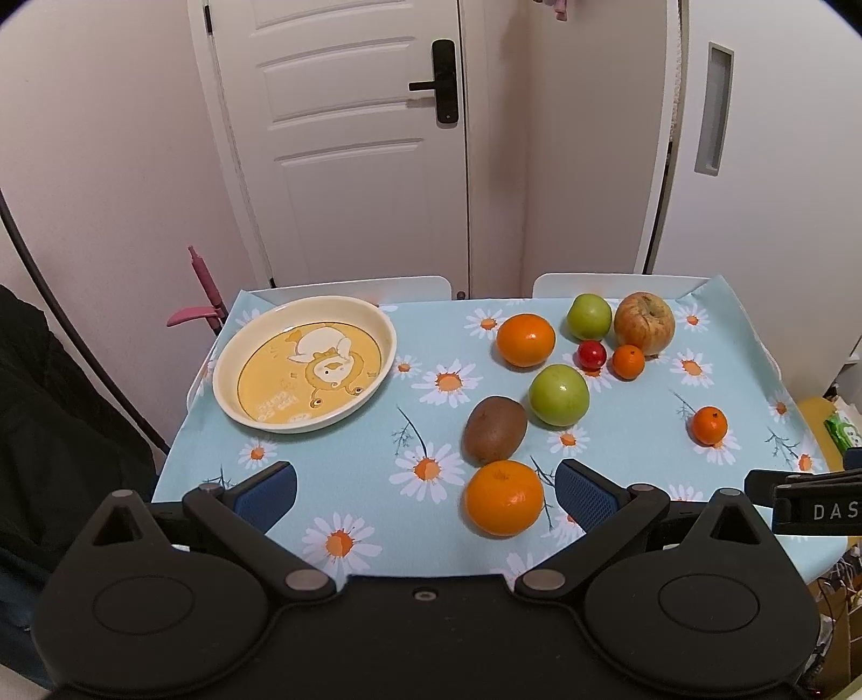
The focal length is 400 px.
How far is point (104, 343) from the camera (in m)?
0.663
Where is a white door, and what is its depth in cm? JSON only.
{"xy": [345, 140], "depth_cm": 110.2}
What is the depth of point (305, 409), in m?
0.383
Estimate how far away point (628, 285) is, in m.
0.473
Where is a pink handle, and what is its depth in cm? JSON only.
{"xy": [207, 280], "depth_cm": 57.6}
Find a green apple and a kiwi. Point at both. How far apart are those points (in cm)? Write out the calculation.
Green apple: at (558, 394), depth ≈ 32.9 cm
Kiwi: at (494, 429), depth ≈ 32.2 cm
Gap across the image ≈ 6.3 cm
Depth gap = 32.9 - 32.2 = 0.7 cm
Straight-line distance = √(gap across the image² + depth gap²) = √(6.3² + 0.7²) = 6.3 cm
